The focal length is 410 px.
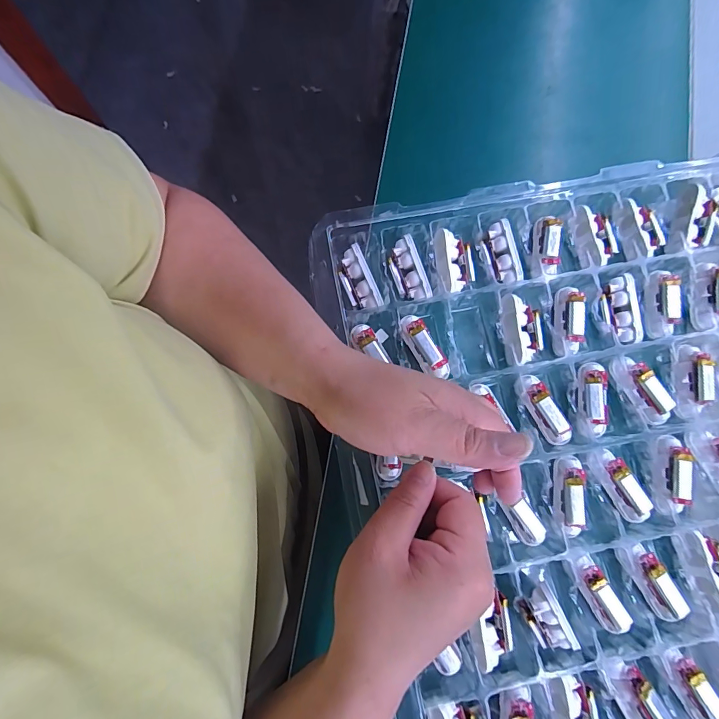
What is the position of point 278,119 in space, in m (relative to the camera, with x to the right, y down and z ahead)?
(-0.235, -0.698, 1.179)

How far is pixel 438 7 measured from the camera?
0.63m

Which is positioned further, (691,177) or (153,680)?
(691,177)

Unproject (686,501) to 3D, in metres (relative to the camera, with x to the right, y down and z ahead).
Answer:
(0.249, 0.109, 0.310)

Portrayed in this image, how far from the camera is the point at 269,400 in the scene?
37.0cm

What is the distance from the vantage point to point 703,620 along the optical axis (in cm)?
30.0

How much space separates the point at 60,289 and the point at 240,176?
115.8 cm

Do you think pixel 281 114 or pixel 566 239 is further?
pixel 281 114

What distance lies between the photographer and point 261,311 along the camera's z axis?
0.25 metres

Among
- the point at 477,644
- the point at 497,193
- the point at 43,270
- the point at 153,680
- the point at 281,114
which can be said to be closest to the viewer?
the point at 43,270

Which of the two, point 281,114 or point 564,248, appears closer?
point 564,248

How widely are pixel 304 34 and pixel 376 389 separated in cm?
147.0

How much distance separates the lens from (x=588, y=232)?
36.7 cm

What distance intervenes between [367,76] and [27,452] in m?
1.32

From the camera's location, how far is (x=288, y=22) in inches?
50.26

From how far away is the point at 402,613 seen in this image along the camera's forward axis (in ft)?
0.65

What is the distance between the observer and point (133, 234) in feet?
0.76

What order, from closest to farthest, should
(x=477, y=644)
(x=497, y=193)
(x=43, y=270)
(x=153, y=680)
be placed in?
1. (x=43, y=270)
2. (x=153, y=680)
3. (x=477, y=644)
4. (x=497, y=193)

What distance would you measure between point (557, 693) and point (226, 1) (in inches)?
69.27

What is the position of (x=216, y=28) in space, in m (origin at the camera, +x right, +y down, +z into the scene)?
(-0.438, -1.013, 1.241)

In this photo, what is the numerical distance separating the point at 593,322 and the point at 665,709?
283 millimetres

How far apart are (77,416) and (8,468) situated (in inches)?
1.07

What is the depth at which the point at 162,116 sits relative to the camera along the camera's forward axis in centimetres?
116.6
